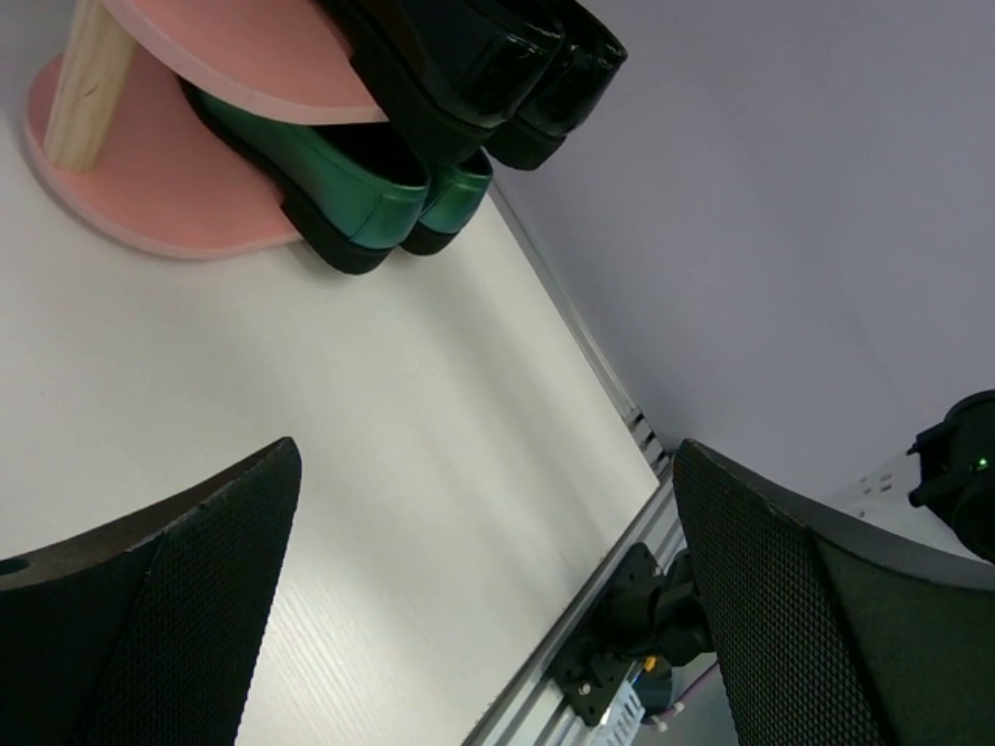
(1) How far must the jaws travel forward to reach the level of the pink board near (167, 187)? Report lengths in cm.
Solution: 31.6 cm
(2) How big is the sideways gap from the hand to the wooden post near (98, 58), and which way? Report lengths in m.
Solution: 0.217 m left
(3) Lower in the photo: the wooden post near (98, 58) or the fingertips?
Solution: the fingertips
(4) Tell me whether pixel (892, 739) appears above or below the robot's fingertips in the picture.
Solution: below
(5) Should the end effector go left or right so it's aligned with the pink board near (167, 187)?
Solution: left
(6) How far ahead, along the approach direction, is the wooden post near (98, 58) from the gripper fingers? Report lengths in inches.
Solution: 10.7 in
